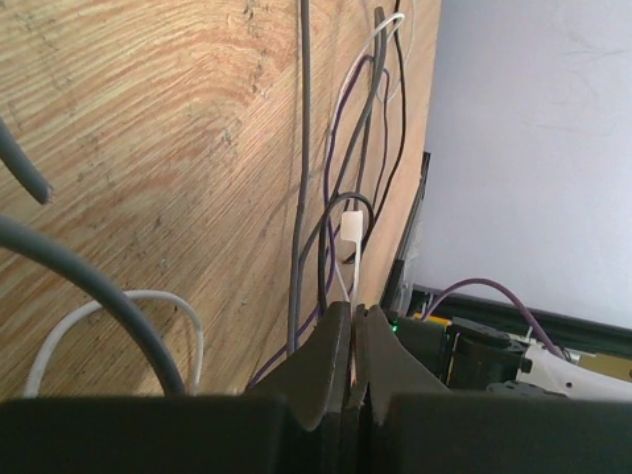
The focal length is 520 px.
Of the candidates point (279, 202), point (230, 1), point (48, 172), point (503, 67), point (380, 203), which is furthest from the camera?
point (503, 67)

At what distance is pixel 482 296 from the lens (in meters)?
0.861

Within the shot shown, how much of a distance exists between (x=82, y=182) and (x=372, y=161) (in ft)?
0.874

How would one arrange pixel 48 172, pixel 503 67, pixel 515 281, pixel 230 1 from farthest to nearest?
pixel 515 281
pixel 503 67
pixel 230 1
pixel 48 172

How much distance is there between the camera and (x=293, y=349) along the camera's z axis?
231 millimetres

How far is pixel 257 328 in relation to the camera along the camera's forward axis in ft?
0.640

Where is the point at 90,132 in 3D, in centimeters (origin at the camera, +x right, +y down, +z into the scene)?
(-3.9, -1.8, 9.3)

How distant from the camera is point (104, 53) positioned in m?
0.092

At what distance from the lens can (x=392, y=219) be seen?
1.652 ft

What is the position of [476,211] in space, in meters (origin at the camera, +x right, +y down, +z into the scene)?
(0.240, -0.037, 0.758)

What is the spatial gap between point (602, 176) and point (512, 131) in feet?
0.448

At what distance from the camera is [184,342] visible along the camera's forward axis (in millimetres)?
140

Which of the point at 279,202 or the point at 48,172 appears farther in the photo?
the point at 279,202

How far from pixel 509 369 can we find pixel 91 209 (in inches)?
17.58

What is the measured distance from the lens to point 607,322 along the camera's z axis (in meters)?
0.804

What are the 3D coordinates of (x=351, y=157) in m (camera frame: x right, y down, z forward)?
(0.020, -0.043, 0.282)

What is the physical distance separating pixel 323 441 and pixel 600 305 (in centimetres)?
87.7

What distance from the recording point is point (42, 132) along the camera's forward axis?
0.272ft

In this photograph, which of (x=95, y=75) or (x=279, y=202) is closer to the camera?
(x=95, y=75)

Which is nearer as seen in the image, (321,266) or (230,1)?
(230,1)

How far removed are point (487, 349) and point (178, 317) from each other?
0.400 metres

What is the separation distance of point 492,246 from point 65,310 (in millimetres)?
762

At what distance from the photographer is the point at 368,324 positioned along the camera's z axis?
4.71 inches
